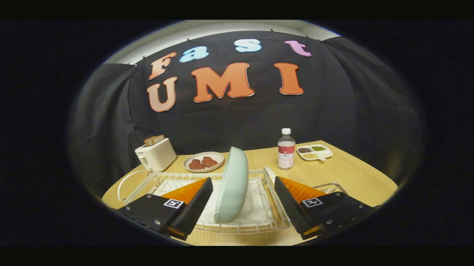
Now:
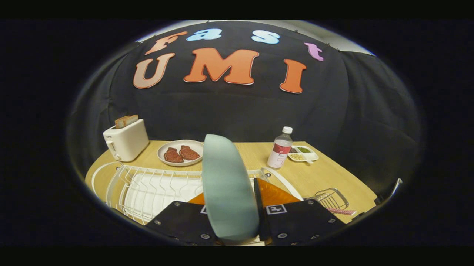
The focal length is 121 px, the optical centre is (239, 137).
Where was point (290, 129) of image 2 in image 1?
[288, 130]
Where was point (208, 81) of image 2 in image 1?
[215, 99]
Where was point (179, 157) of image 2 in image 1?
[201, 166]
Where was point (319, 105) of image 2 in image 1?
[326, 101]
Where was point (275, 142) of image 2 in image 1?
[278, 144]
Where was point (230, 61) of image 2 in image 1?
[227, 77]
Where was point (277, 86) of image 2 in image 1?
[278, 91]
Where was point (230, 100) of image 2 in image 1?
[239, 113]
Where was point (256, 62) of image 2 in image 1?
[249, 73]
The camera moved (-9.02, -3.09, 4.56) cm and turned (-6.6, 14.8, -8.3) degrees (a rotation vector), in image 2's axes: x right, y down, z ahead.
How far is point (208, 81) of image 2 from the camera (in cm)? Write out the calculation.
In image 1: (215, 99)
Lens distortion: too large to triangulate
Depth by eye ≈ 49.0 cm
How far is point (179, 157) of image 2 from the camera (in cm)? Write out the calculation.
In image 1: (201, 166)
Lens distortion: too large to triangulate
Depth by eye ≈ 40.4 cm
